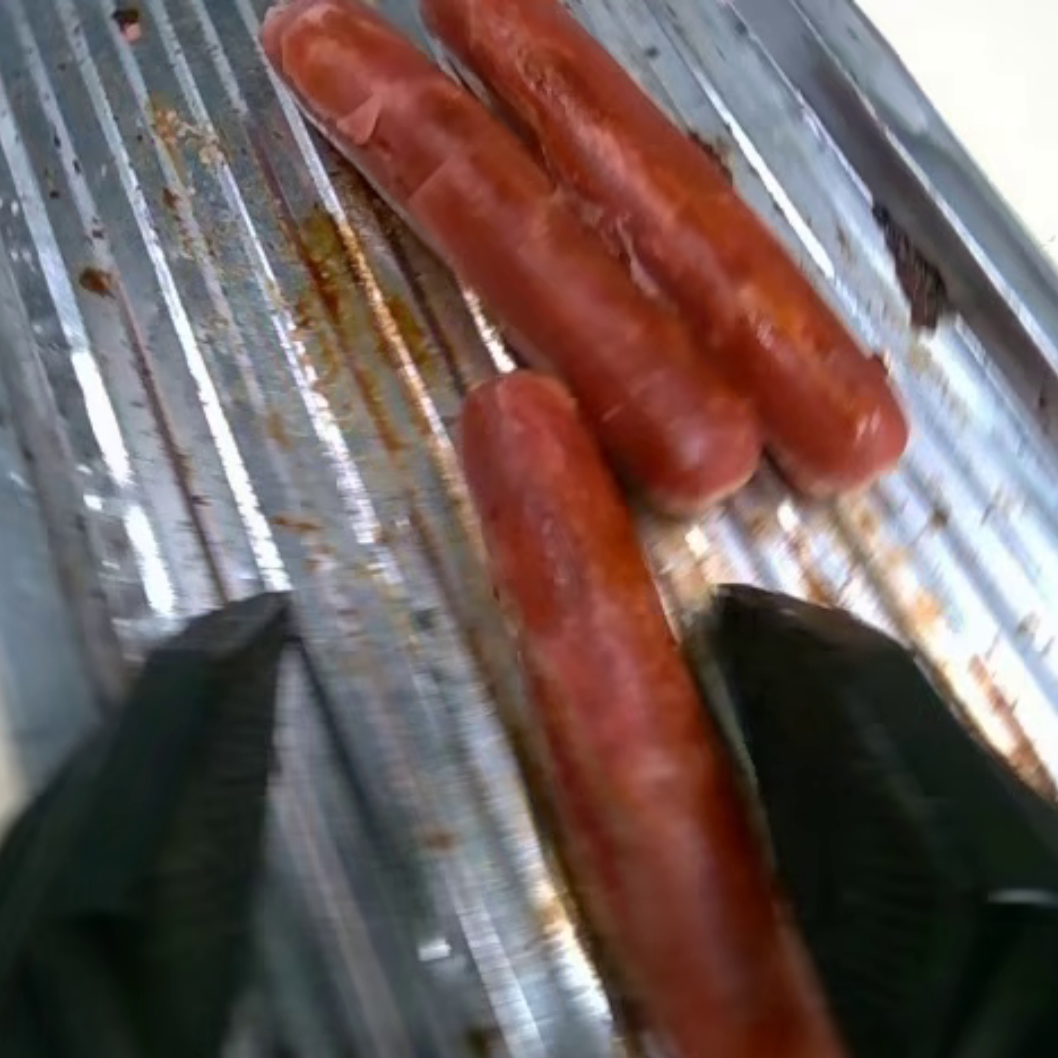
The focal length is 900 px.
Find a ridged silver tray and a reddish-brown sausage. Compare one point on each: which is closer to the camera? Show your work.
Ridged silver tray: at (197, 367), depth ≈ 11.8 cm
Reddish-brown sausage: at (670, 864), depth ≈ 8.5 cm
Comparison: 8.5 < 11.8
Answer: reddish-brown sausage
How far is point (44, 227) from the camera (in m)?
0.122
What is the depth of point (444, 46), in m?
0.135
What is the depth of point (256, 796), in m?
0.086
